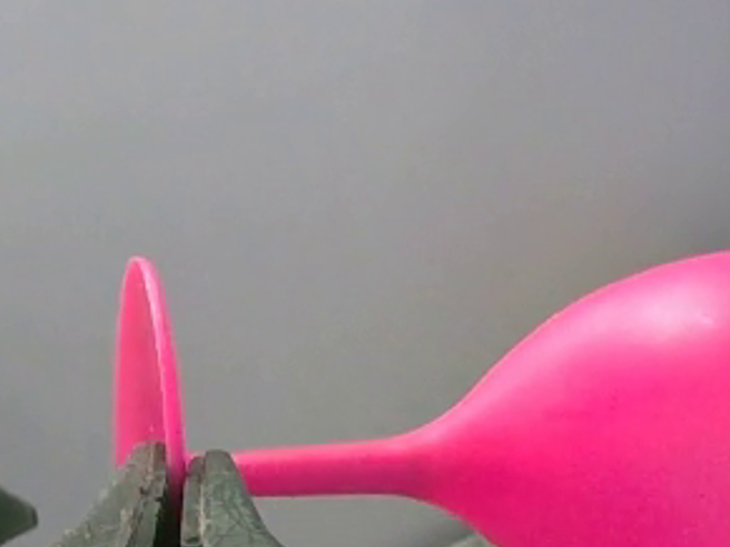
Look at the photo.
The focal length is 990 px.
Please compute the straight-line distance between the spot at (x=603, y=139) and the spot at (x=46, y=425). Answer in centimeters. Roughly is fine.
It's about 60 centimeters.
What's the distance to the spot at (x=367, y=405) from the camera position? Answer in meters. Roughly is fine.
1.01 meters from the camera.
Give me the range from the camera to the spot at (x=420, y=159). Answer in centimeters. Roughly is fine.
93 centimeters, roughly.
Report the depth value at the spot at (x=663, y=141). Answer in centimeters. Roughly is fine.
Around 100 centimeters.
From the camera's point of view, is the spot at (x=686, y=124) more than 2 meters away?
No.
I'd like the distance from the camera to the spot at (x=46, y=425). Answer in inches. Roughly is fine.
It's roughly 36 inches from the lens.
